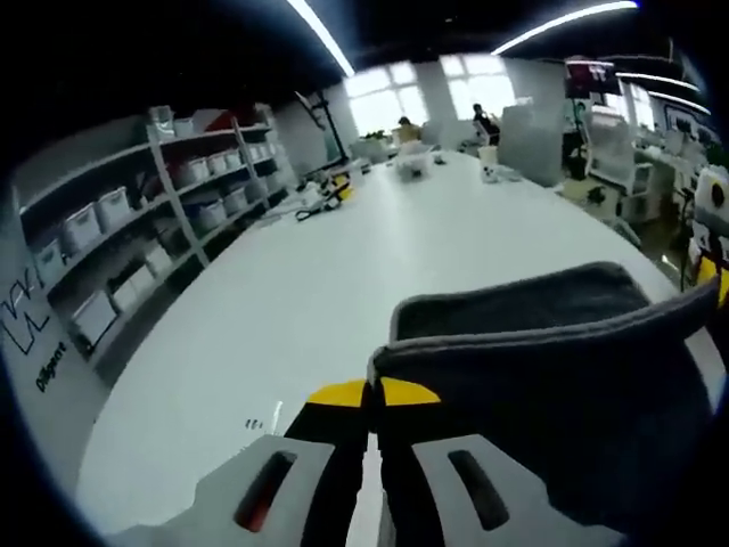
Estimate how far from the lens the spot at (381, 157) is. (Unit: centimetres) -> 288.8
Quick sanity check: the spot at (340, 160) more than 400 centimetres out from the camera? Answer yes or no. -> no
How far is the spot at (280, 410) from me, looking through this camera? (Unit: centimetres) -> 22.5
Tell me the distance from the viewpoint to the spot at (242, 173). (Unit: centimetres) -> 372.5
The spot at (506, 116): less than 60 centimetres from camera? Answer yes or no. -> no
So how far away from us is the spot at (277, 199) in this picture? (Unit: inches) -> 182.6
